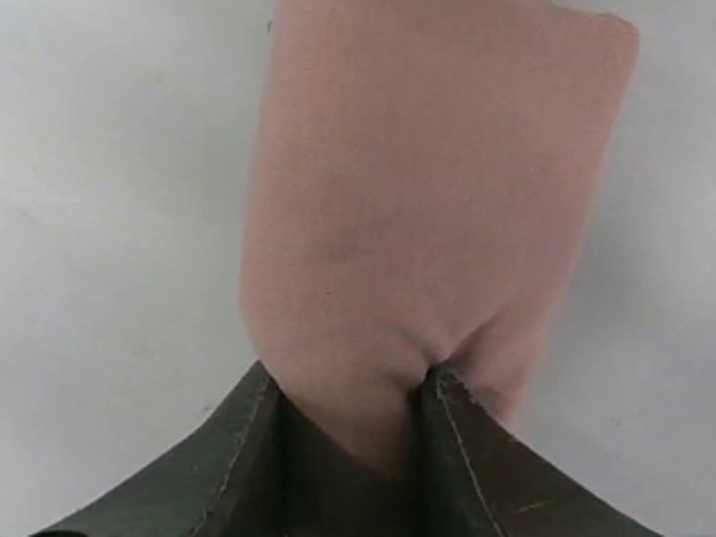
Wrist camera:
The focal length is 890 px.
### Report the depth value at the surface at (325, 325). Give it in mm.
Roughly 122 millimeters from the viewpoint.

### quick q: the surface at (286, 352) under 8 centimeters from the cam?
nope

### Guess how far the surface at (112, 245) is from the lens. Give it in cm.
Roughly 14.9 centimeters.

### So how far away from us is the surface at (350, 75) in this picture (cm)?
The surface at (350, 75) sits about 11.5 centimeters away.

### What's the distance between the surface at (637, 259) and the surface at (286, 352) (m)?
Roughly 0.078 meters.

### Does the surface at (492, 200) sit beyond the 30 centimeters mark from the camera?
nope

